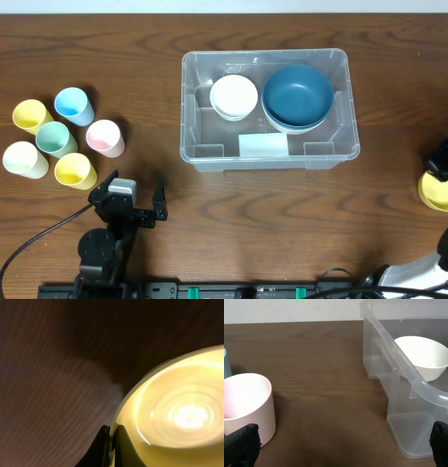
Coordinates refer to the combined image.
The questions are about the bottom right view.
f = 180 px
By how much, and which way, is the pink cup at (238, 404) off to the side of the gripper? Probably 147 millimeters left.
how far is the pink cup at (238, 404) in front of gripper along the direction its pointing The pink cup at (238, 404) is 134 millimeters ahead.
